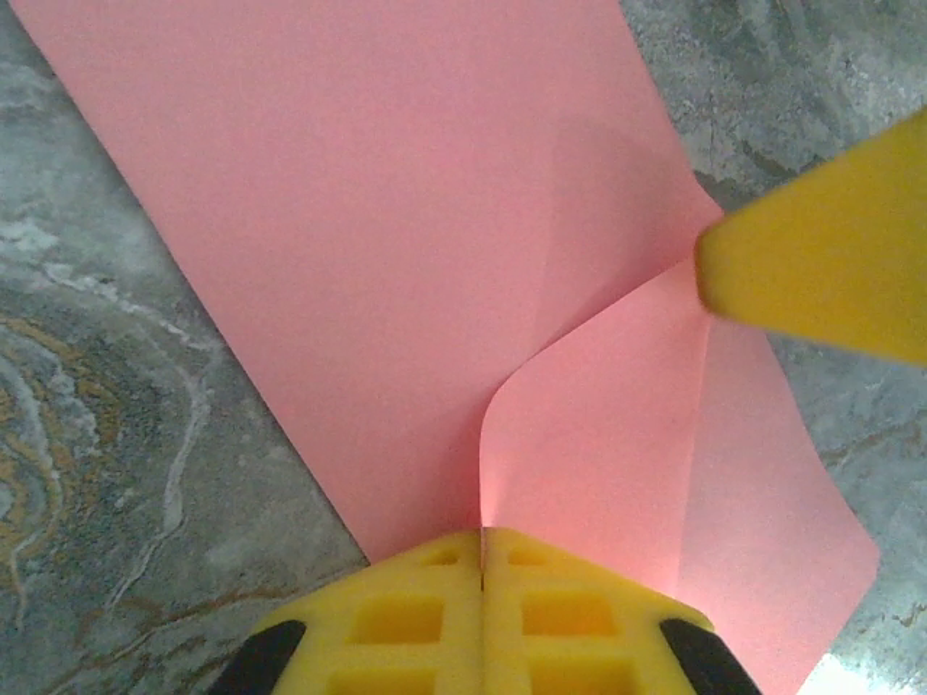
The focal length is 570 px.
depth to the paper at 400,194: 92 millimetres.
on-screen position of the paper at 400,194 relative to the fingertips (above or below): Above.
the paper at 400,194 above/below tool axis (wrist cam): Up 54 millimetres.
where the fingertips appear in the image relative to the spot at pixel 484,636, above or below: Above.
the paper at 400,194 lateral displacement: Left 13 millimetres.
